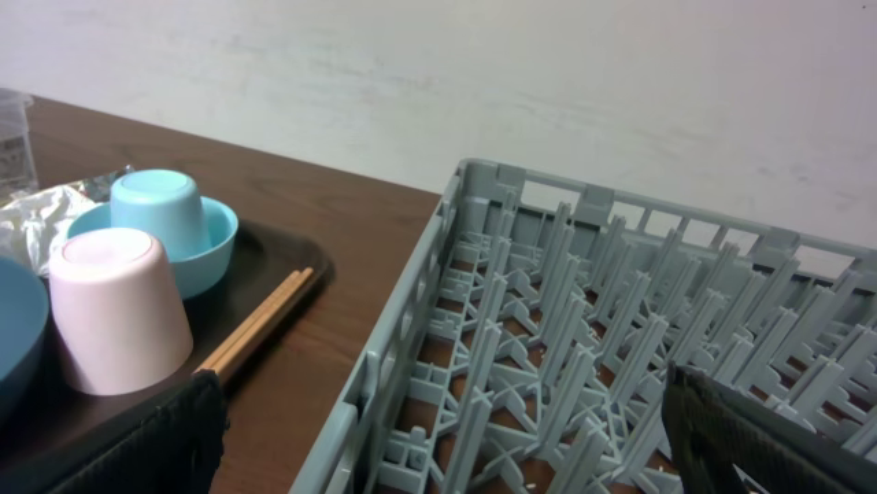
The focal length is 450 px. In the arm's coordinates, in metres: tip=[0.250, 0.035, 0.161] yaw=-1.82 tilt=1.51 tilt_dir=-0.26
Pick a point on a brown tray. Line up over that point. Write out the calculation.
Brown tray: at (56, 413)
Going straight down, the gripper lands: below the image
Error right in the image ≈ -0.198 m
Error up in the image ≈ 0.110 m
Image right, in the arm's axes = (cos(yaw), sin(yaw)) = (cos(-1.82), sin(-1.82)) = (-0.247, -0.969)
Image up, in the arm's axes = (-sin(yaw), cos(yaw)) = (0.969, -0.247)
Move = error right × image right + error up × image up = -0.198 × (-0.247, -0.969) + 0.110 × (0.969, -0.247) = (0.155, 0.165) m
Goal = tip + move = (0.250, 0.035) + (0.155, 0.165) = (0.405, 0.200) m
Length of the move = √(0.155² + 0.165²) = 0.226 m
Already lined up (within 0.02 m)? 0.226 ≥ 0.02, so no
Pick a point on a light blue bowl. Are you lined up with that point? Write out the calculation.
Light blue bowl: at (199, 269)
Going straight down, the gripper lands: below the image
Error right in the image ≈ -0.165 m
Error up in the image ≈ 0.220 m
Image right, in the arm's axes = (cos(yaw), sin(yaw)) = (cos(-1.82), sin(-1.82)) = (-0.247, -0.969)
Image up, in the arm's axes = (-sin(yaw), cos(yaw)) = (0.969, -0.247)
Move = error right × image right + error up × image up = -0.165 × (-0.247, -0.969) + 0.220 × (0.969, -0.247) = (0.254, 0.106) m
Goal = tip + move = (0.250, 0.035) + (0.254, 0.106) = (0.504, 0.141) m
Length of the move = √(0.254² + 0.106²) = 0.275 m
Lined up (within 0.02 m)? 0.275 ≥ 0.02, so no
